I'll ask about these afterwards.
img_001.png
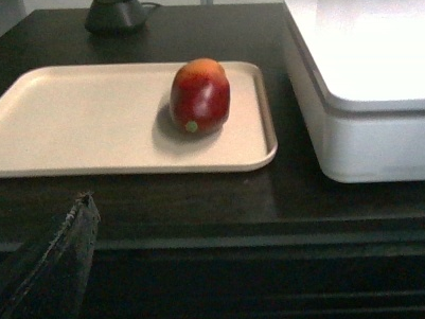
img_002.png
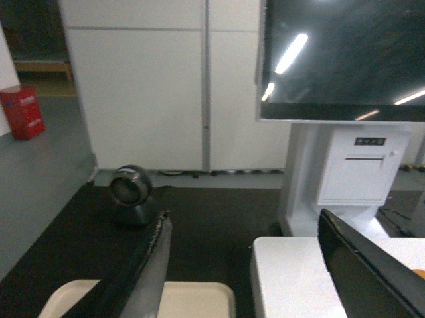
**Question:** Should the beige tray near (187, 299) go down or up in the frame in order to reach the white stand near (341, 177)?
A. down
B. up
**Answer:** B. up

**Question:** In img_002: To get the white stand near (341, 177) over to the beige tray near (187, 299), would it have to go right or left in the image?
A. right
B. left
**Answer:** B. left

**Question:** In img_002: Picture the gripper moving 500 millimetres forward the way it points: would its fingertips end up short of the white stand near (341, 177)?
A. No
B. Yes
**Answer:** A. No

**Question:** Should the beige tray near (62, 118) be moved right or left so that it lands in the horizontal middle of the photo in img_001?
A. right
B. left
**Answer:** A. right

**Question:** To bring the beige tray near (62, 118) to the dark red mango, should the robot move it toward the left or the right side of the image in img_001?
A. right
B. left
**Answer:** A. right

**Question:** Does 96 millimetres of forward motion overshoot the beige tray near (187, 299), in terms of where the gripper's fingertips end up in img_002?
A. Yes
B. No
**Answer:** B. No

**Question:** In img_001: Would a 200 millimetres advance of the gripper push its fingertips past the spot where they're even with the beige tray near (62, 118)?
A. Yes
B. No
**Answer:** B. No

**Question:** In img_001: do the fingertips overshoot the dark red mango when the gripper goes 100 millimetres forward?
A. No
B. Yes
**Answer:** A. No

